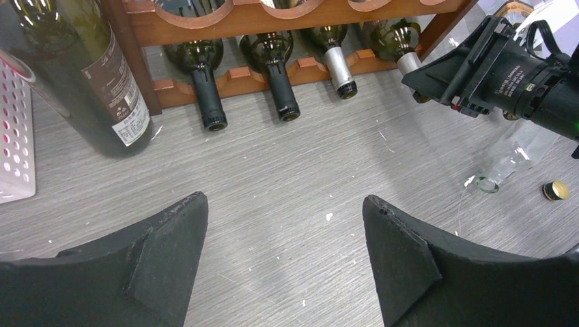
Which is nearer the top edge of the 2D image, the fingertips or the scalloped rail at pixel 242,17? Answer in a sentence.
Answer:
The scalloped rail at pixel 242,17 is nearer the top of the 2D image than the fingertips.
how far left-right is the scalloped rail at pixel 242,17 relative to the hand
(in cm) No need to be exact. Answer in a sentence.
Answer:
To line the gripper up with the scalloped rail at pixel 242,17, it needs to move 4 centimeters left.
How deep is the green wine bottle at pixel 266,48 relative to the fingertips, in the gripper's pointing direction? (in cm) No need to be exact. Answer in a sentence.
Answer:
Only counting the approach direction, the green wine bottle at pixel 266,48 is forward of the fingertip plane by 28 centimeters.
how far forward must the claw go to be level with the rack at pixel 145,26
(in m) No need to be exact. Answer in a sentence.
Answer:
The axial distance from the jaws to the rack at pixel 145,26 is 0.18 meters.
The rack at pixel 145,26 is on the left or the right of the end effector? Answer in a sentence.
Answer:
Relative to the end effector, the rack at pixel 145,26 falls on the left.
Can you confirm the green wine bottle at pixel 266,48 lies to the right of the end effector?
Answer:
no
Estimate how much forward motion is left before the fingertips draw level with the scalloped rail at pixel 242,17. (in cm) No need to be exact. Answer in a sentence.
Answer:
Moving straight along its axis, the tool tip reaches the level of the scalloped rail at pixel 242,17 after 21 centimeters.
